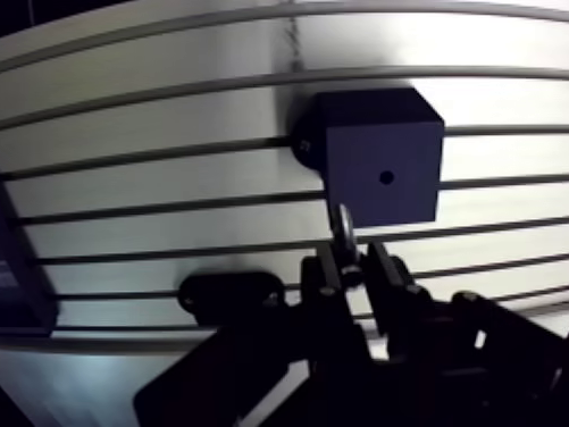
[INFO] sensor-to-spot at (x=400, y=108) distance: 275 mm
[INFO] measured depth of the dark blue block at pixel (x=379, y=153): 263 mm
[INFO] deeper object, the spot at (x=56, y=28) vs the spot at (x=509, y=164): The spot at (x=509, y=164)
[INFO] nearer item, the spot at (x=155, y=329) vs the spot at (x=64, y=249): The spot at (x=64, y=249)
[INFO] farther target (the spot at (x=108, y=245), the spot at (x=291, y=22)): The spot at (x=108, y=245)
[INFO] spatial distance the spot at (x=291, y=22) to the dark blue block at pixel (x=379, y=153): 112 mm
